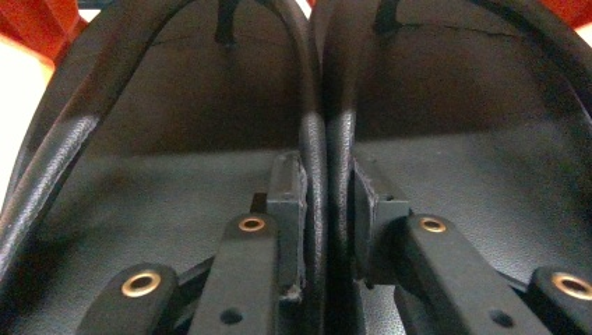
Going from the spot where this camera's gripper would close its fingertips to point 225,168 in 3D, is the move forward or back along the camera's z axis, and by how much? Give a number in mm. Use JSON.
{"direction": "forward", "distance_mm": 24}

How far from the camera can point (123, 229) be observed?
118 mm

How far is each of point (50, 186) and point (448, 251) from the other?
0.354 ft

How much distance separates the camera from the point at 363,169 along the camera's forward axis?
9.1cm

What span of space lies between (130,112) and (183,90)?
0.098 feet

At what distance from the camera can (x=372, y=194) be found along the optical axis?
0.080m

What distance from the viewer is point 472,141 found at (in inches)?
6.15

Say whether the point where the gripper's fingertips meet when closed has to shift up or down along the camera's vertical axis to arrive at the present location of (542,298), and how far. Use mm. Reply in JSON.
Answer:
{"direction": "down", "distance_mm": 17}

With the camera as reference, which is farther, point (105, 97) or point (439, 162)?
point (439, 162)

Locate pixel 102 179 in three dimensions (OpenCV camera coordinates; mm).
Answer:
(-86, 5, 133)

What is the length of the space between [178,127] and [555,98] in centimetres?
20.8

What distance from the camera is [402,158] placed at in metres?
0.147

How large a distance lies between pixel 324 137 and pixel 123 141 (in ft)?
0.348

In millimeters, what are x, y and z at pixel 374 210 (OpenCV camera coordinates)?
(20, 11, 78)

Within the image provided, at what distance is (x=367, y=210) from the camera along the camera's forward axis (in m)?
0.080

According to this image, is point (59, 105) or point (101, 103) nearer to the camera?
point (101, 103)

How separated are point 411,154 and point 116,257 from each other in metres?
0.135

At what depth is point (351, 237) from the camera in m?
0.092

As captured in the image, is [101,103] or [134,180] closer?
[101,103]

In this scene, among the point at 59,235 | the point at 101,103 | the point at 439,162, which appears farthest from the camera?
the point at 439,162

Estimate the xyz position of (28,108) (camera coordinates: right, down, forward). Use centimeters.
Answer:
(-20.6, -4.6, 23.1)

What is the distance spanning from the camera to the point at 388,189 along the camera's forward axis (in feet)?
0.267

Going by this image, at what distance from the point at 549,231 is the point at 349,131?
10.0 cm

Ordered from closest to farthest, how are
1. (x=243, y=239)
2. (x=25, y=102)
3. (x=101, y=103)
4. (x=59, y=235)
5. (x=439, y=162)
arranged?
(x=243, y=239) → (x=101, y=103) → (x=59, y=235) → (x=439, y=162) → (x=25, y=102)

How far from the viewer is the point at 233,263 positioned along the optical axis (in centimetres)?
6.1

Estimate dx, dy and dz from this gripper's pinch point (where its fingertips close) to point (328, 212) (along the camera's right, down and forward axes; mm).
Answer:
(1, 7, -19)

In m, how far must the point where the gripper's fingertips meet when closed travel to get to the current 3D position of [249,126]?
0.060
